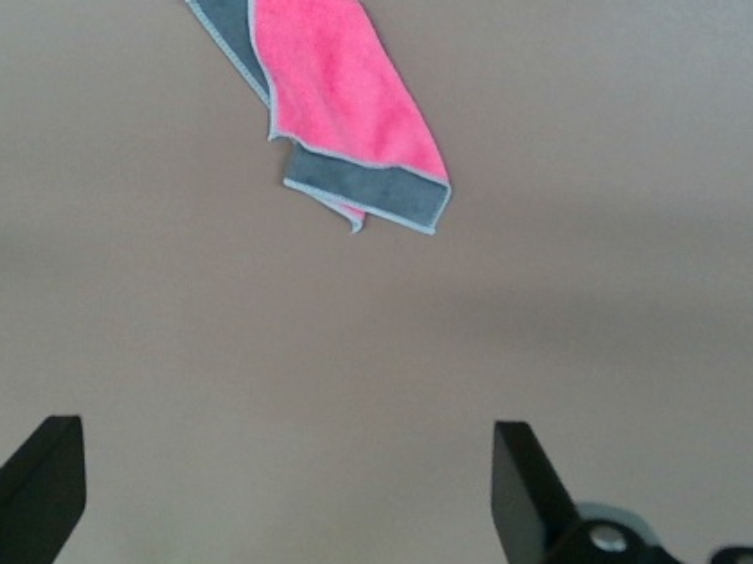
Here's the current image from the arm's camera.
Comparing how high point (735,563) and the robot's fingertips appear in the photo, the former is lower.
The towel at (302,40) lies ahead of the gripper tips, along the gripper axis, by 41.1 cm.
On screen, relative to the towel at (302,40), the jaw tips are lower.
